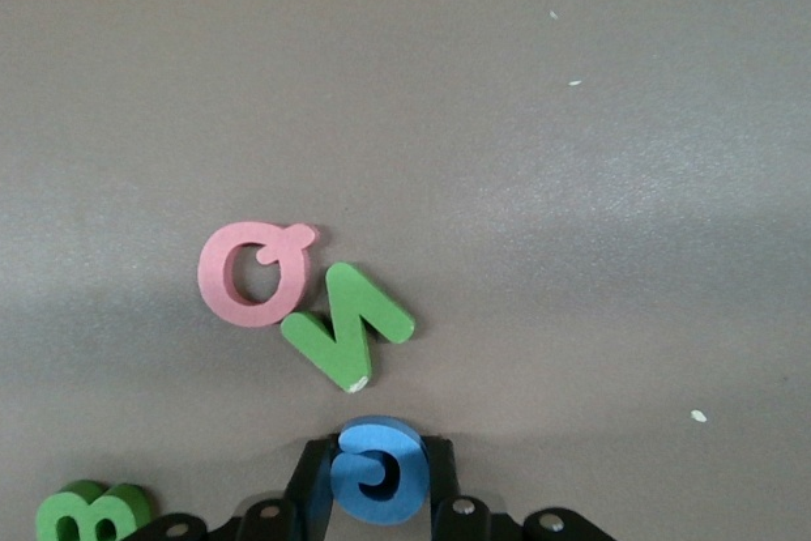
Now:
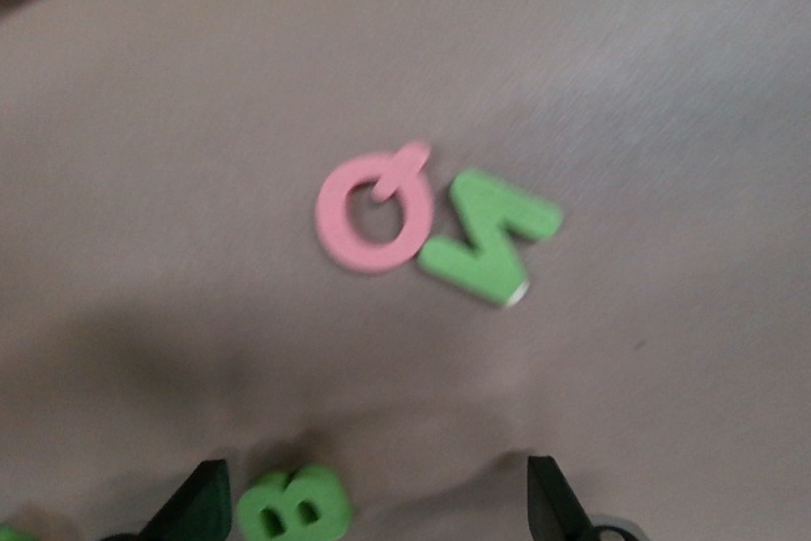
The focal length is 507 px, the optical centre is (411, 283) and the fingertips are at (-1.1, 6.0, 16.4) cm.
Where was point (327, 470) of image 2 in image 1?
[141, 494]
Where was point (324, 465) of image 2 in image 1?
[139, 489]
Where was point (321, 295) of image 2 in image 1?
[186, 331]
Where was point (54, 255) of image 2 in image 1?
out of view
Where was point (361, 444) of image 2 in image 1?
[181, 478]
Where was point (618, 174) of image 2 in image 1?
[478, 304]
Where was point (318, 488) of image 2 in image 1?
[125, 509]
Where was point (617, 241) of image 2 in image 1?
[460, 362]
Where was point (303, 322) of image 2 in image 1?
[162, 350]
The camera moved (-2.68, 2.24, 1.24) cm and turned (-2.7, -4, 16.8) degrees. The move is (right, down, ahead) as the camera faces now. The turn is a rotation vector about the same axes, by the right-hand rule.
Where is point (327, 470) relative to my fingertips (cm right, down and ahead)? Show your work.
Same point in image 1: (141, 494)
Lens distortion: small
With the camera's turn undone = (141, 494) rotated by (2.7, 4, -16.8) degrees = (254, 521)
Parallax in x = 254 − 327 = -73 px
Pixels from centre = 254 − 411 = -157 px
Depth = (focal length × move right − pixels from centre × move ahead) / parallax = (507 × (-2.68) − (-157) × 1.24) / (-73) = (-1358.76 − (-194.68)) / (-73) = -1164.08 / (-73) = 15.9 cm
Right of the camera = (x − centre x) × depth / focal length = (327 − 411) × 15.9 / 507 = -2.6 cm
Down from the camera = (y − centre y) × depth / focal length = (470 − 283) × 15.9 / 507 = 5.9 cm
From the fingertips = (right, down, depth) − fingertips = (-2.6, 5.9, 15.9) − (-1.1, 6.0, 16.4) = (-1.5, -0.1, -0.5) cm
Between the fingers? yes
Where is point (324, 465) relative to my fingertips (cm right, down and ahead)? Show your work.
Same point in image 1: (139, 489)
Lens distortion: small
With the camera's turn undone = (139, 489) rotated by (2.7, 4, -16.8) degrees = (251, 517)
Parallax in x = 251 − 324 = -73 px
Pixels from centre = 251 − 411 = -160 px
Depth = (focal length × move right − pixels from centre × move ahead) / parallax = (507 × (-2.68) − (-160) × 1.24) / (-73) = (-1358.76 − (-198.4)) / (-73) = -1160.36 / (-73) = 15.9 cm
Right of the camera = (x − centre x) × depth / focal length = (324 − 411) × 15.9 / 507 = -2.7 cm
Down from the camera = (y − centre y) × depth / focal length = (465 − 283) × 15.9 / 507 = 5.7 cm
From the fingertips = (right, down, depth) − fingertips = (-2.7, 5.7, 15.9) − (-1.1, 6.0, 16.4) = (-1.6, -0.3, -0.5) cm
Between the fingers? yes
